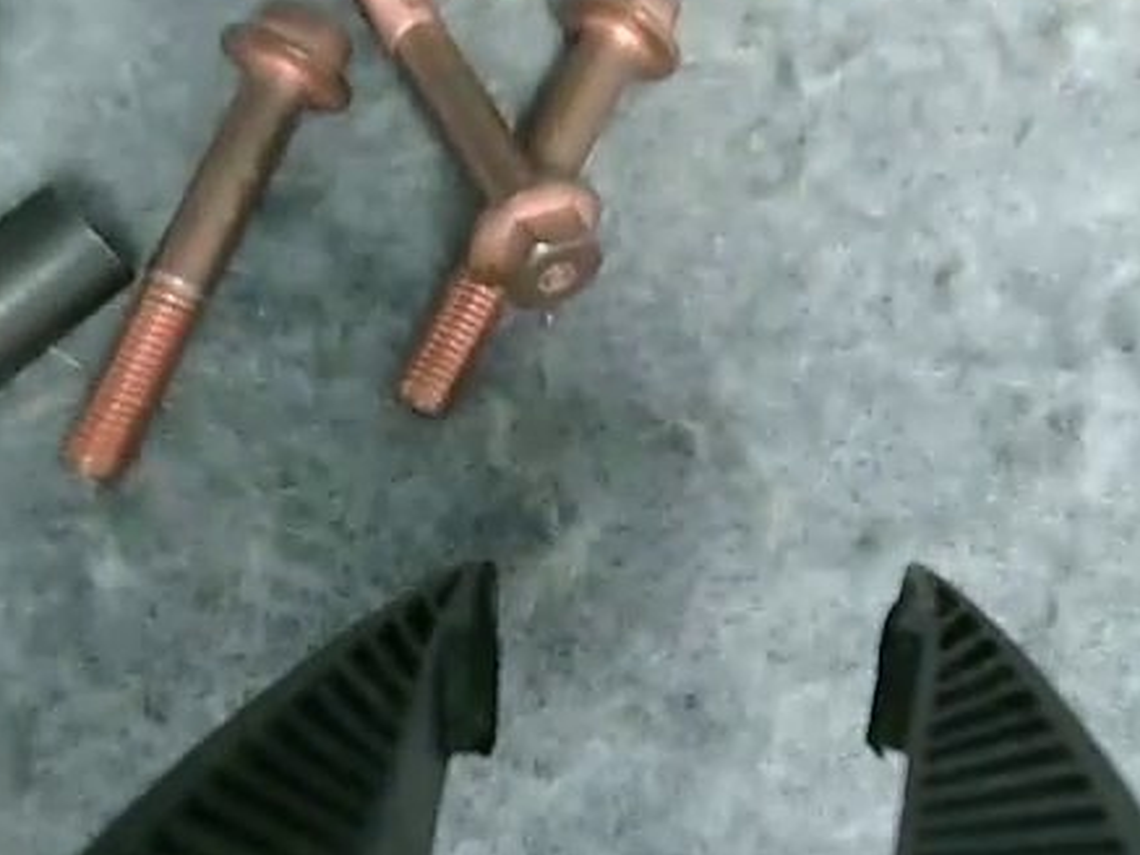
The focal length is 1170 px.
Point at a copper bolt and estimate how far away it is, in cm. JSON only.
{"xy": [288, 53], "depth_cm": 17.2}
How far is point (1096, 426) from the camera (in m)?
0.177
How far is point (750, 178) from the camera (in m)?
0.185
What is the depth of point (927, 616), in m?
0.114
